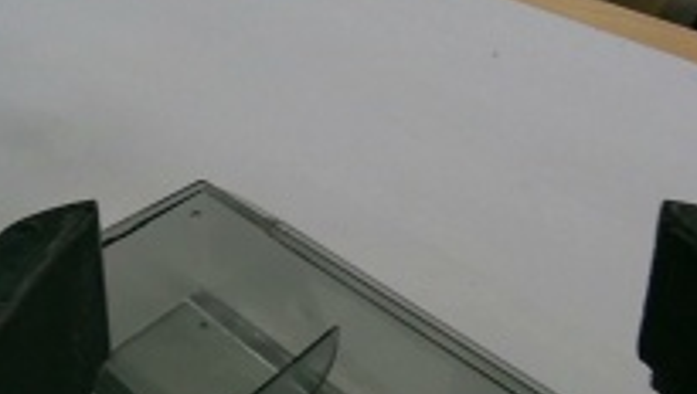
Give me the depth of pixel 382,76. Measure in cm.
about 40.1 centimetres

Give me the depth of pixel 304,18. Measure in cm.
about 45.3 centimetres

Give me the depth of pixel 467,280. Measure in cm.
about 28.2 centimetres

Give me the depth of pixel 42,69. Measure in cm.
about 38.6 centimetres

